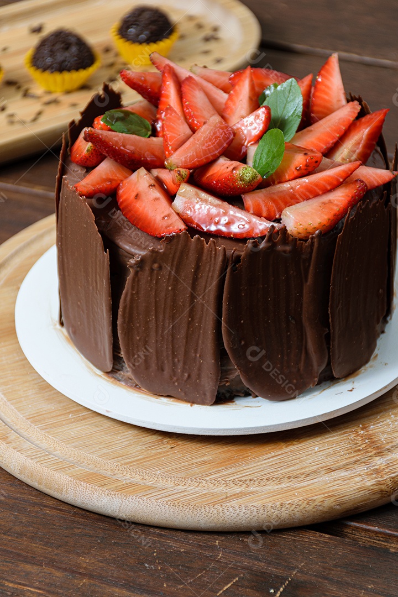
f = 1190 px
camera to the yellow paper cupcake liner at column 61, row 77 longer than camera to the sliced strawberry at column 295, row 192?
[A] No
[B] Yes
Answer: B
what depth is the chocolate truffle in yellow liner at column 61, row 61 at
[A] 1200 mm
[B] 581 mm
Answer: B
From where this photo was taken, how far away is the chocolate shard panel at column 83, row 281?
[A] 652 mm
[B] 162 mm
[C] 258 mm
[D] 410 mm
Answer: D
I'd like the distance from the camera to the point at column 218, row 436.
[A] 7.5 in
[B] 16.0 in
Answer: B
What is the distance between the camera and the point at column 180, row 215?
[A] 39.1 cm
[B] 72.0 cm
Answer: A
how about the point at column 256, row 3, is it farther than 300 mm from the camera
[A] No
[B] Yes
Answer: B
